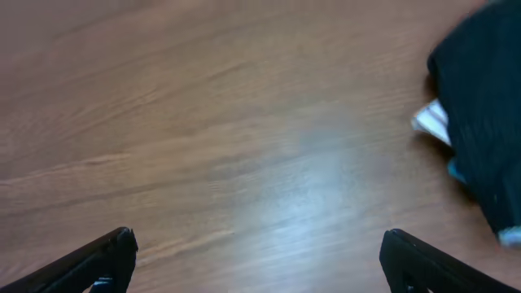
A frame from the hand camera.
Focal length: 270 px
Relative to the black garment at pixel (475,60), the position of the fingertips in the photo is lower.
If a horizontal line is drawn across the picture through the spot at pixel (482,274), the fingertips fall above it.
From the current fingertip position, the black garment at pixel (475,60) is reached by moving 23.1 centimeters to the right, 3.7 centimeters up and 22.3 centimeters forward.
